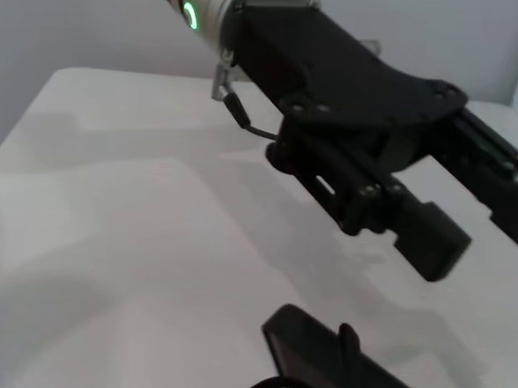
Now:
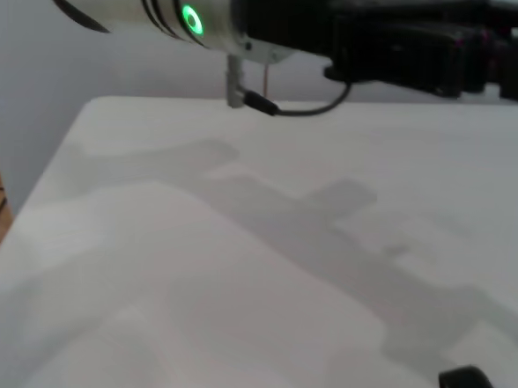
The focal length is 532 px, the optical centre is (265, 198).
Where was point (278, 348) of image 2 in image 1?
[238, 308]
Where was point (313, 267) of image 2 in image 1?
[275, 236]
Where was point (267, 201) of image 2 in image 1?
[233, 174]
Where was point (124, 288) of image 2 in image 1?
[88, 247]
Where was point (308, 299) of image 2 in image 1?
[269, 265]
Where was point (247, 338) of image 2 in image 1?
[208, 298]
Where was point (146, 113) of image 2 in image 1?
[116, 85]
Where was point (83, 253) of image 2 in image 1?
[47, 214]
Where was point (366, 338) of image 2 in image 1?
[322, 302]
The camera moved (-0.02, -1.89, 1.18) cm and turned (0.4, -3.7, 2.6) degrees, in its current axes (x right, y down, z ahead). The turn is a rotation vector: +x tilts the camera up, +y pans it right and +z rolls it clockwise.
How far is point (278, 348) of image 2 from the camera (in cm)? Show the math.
Match in image 1: (238, 308)
Lens distortion: small
With the camera's turn undone = (238, 308) rotated by (-0.4, 3.7, -2.6) degrees = (277, 312)
Disparity in y = 312 - 348 = -36 px
Pixels from centre = 312 - 198 = 114 px
Depth = (focal length · move down - pixels from centre · move ahead) / disparity = (532 · (-1.89) - 114 · 1.18) / (-36) = (-1005.48 - 134.52) / (-36) = -1140 / (-36) = 31.7 cm
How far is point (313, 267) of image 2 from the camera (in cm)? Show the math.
Match in image 1: (275, 236)
Lens distortion: small
With the camera's turn undone = (275, 236) rotated by (-0.4, 3.7, -2.6) degrees = (311, 239)
Disparity in y = 239 - 267 = -28 px
Pixels from centre = 239 - 198 = 41 px
Depth = (focal length · move down - pixels from centre · move ahead) / disparity = (532 · (-1.89) - 41 · 1.18) / (-28) = (-1005.48 - 48.38) / (-28) = -1053.86 / (-28) = 37.6 cm
